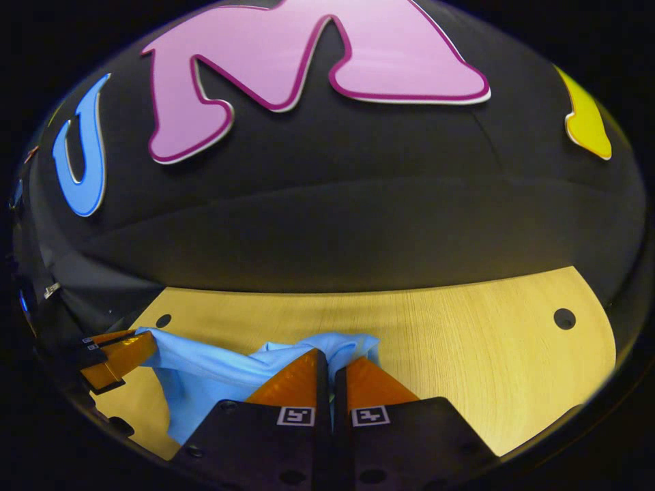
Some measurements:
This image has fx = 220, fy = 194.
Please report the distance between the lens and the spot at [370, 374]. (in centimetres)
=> 9.6 cm
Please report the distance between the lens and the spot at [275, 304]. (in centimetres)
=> 41.5 cm
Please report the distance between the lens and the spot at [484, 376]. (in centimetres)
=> 17.7 cm
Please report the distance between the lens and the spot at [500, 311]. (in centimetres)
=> 26.1 cm
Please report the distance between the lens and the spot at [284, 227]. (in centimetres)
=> 27.1 cm
